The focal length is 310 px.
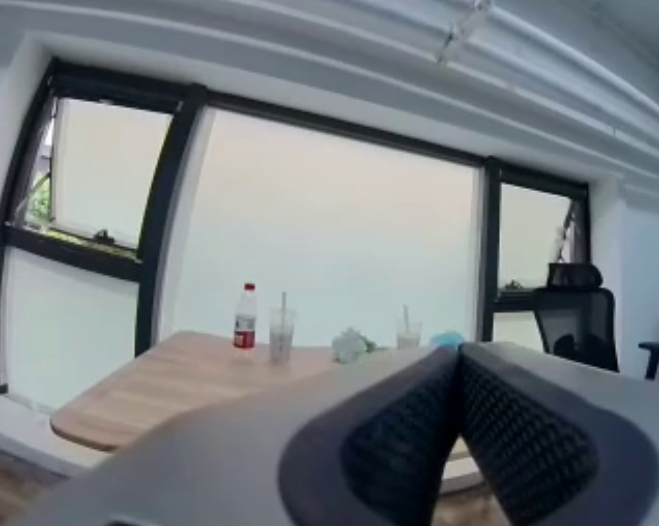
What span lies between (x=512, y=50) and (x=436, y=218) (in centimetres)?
96.9

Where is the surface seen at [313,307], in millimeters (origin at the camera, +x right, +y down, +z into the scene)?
(-75, 210, 1570)

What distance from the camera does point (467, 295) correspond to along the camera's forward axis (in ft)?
5.48

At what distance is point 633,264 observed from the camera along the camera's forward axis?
1.49m

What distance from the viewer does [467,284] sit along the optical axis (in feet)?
5.48

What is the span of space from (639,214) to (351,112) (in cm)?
218.0

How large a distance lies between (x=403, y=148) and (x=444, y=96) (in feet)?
1.22

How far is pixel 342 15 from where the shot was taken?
966 mm

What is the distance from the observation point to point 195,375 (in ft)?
2.62

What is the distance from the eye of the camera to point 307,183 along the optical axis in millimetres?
1560

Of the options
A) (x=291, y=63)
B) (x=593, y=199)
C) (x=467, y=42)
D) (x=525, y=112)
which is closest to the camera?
(x=467, y=42)

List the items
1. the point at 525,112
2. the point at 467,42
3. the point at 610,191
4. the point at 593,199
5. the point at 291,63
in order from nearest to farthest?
1. the point at 467,42
2. the point at 291,63
3. the point at 525,112
4. the point at 610,191
5. the point at 593,199

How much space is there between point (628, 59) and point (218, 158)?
122.72 inches

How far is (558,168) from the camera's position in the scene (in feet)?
5.12

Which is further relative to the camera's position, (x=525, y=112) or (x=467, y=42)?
(x=525, y=112)

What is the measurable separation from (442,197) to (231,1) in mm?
1411

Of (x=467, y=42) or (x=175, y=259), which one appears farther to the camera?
(x=175, y=259)

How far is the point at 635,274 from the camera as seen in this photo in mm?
1493

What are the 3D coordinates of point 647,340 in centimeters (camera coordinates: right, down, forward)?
(216.3, 74.0, 151.8)

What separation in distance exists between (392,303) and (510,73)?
1.28m

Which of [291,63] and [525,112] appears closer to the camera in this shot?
[291,63]

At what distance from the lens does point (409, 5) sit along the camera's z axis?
0.86 metres

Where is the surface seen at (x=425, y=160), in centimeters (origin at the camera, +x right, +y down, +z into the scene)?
(51.9, -57.2, 163.4)
